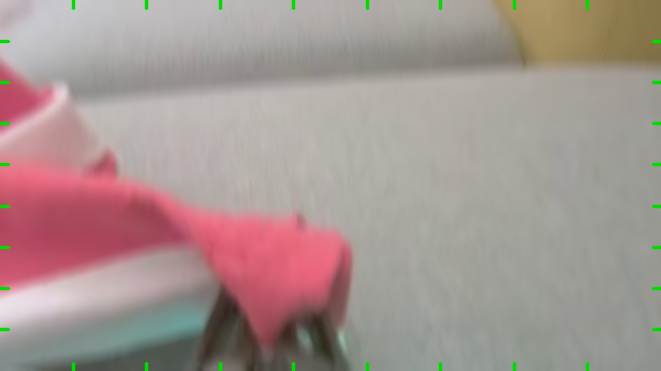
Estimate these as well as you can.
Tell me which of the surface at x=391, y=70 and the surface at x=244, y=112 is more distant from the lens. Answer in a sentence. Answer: That's the surface at x=391, y=70.
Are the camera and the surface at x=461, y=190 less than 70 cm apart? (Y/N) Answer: Y
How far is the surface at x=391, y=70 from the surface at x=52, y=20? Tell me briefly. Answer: Around 35.9 cm, point to point.
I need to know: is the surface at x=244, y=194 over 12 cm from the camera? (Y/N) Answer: Y
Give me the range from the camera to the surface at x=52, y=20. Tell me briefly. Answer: Depth: 57.9 cm.
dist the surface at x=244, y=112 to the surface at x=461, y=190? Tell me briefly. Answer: Straight line: 13.6 cm.
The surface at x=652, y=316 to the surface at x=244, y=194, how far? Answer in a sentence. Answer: It's about 16.7 cm.
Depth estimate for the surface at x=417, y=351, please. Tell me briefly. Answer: 18.9 cm or so.
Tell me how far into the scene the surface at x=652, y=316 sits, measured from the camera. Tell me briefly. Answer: 20.8 cm, roughly.
